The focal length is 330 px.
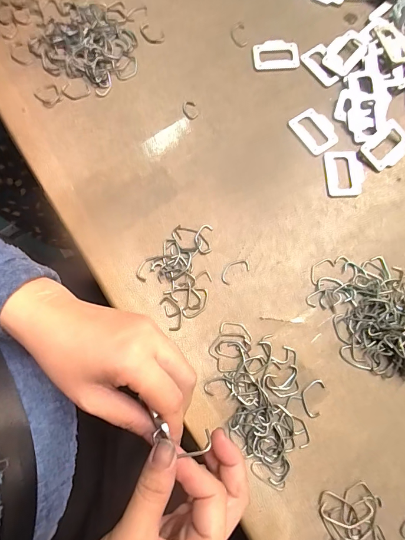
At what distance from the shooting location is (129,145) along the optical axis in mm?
369

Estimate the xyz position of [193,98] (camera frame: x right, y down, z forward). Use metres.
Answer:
(-0.010, -0.192, 0.380)

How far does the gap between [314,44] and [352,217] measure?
219 mm

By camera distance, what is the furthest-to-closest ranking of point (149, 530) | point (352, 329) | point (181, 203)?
1. point (181, 203)
2. point (352, 329)
3. point (149, 530)

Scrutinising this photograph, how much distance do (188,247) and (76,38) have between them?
0.288m

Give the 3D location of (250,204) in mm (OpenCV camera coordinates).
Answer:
(51, -69, 350)

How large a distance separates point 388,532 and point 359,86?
0.441 metres

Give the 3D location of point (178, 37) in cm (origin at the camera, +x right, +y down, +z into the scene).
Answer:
(-2.8, -27.6, 40.3)

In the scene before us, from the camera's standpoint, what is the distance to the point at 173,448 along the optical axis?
18.7 centimetres

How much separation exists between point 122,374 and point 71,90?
0.341 metres

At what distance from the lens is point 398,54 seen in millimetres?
377

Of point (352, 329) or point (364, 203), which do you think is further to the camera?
point (364, 203)

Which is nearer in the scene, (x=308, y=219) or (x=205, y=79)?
(x=308, y=219)

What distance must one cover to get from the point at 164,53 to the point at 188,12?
64 millimetres

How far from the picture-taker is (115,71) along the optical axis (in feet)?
1.277

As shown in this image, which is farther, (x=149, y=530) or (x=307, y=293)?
(x=307, y=293)

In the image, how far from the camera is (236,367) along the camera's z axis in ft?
1.011

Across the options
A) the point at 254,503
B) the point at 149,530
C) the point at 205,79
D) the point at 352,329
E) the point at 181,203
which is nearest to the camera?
the point at 149,530

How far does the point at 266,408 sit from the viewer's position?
294 millimetres

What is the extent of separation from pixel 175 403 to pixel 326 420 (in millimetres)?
167

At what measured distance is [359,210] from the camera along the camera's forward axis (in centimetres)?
34.9

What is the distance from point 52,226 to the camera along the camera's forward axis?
731mm

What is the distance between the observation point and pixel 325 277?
32.9cm
